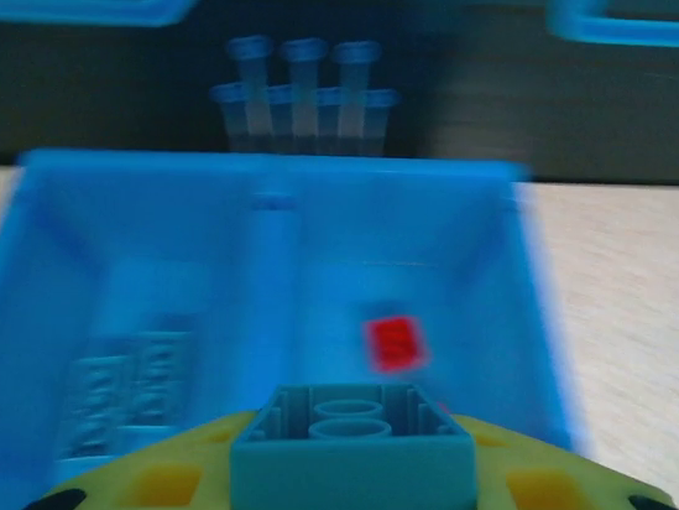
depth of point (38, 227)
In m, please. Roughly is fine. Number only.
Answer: 0.29
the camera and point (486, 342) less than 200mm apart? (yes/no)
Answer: No.
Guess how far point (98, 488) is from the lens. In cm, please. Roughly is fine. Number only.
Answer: 6
